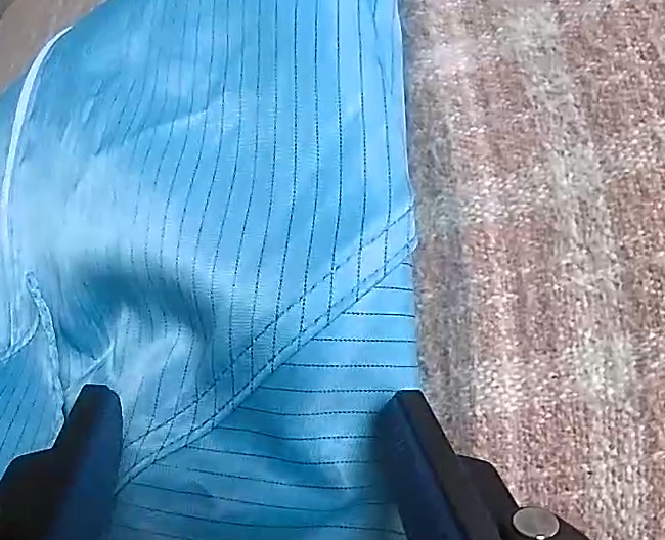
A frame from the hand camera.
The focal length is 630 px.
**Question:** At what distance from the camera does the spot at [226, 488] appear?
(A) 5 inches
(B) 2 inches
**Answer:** (A)

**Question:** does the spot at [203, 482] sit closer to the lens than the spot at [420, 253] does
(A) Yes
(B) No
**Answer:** (A)

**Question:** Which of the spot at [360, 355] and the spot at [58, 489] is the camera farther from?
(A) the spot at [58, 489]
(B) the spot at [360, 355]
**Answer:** (B)

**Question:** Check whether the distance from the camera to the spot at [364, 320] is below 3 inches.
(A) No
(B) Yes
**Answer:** (A)

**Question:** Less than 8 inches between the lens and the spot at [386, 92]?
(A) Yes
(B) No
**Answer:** (A)

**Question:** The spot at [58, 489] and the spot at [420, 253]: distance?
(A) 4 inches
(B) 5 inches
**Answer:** (A)

